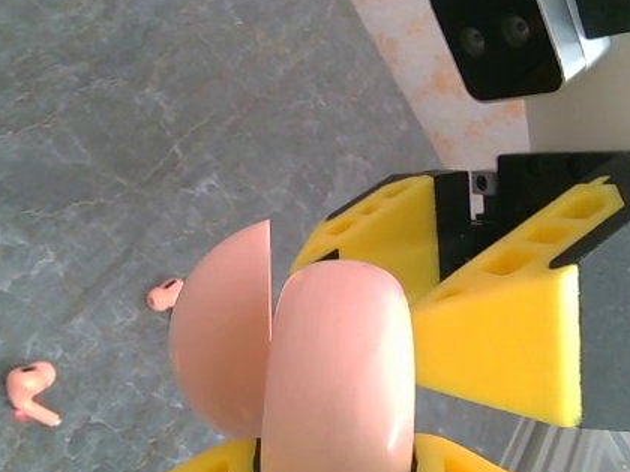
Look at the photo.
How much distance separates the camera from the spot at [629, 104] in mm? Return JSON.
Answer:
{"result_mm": 172}
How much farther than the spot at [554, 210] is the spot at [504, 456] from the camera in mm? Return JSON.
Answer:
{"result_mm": 398}
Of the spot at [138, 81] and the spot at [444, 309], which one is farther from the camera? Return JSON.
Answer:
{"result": "spot at [138, 81]"}
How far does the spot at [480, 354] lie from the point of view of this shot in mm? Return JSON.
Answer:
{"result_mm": 120}
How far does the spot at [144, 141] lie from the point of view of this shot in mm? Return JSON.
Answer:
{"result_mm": 385}
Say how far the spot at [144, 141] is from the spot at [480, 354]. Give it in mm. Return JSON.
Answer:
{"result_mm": 313}
